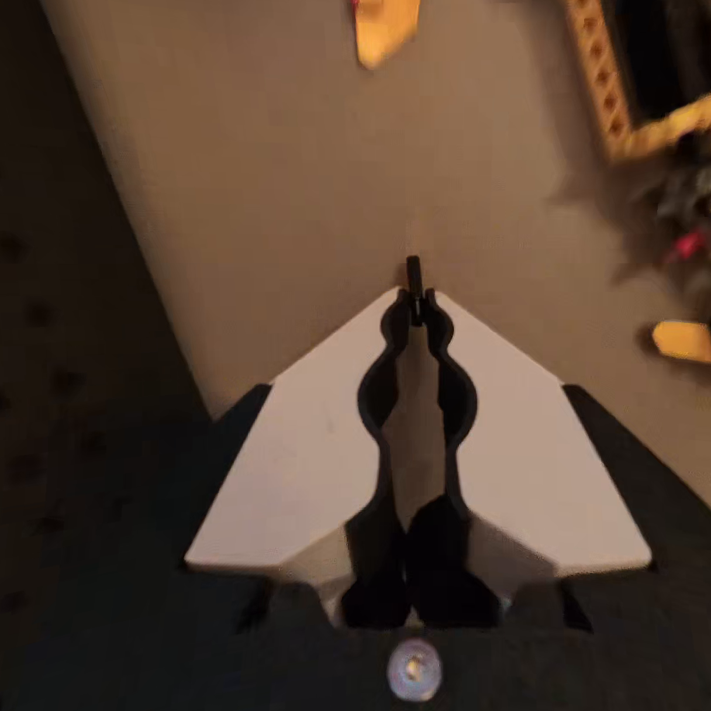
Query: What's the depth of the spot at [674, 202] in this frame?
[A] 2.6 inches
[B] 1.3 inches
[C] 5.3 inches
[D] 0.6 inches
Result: C
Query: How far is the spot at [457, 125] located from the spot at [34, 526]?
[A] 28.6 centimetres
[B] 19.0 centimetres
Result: B
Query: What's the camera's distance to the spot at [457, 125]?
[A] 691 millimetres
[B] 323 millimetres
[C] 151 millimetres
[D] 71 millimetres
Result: C
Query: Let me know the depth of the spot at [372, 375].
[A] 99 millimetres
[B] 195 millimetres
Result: A
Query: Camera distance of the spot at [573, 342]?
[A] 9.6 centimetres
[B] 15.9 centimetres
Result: B
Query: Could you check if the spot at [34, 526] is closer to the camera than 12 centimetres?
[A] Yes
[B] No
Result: B
